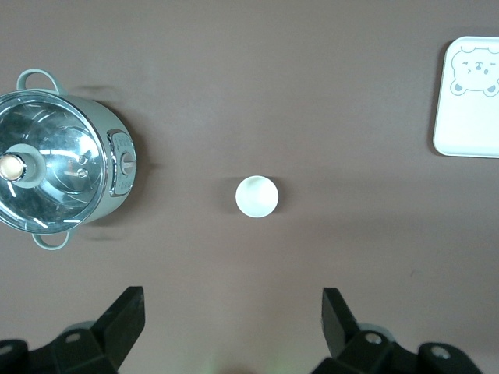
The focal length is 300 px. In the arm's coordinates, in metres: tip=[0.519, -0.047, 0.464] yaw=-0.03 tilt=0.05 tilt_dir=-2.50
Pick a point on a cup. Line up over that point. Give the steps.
Cup: pixel (257, 195)
Spot straight below the gripper: (255, 199)
Gap right in the image ~ 0.005 m
Gap up in the image ~ 0.006 m
Image right, in the arm's axes = (cos(yaw), sin(yaw)) = (cos(-0.03), sin(-0.03)) = (1.000, -0.030)
Image up, in the arm's axes = (-sin(yaw), cos(yaw)) = (0.030, 1.000)
Move = gap right * image right + gap up * image up = 0.005 * (1.000, -0.030) + 0.006 * (0.030, 1.000) = (0.005, 0.006) m
New position = tip + move = (0.519, -0.047) + (0.005, 0.006) = (0.524, -0.041) m
Length of the move = sqrt(0.005**2 + 0.006**2) = 0.008 m
Lined up before moving (within 0.02 m)? 0.008 < 0.02, so yes
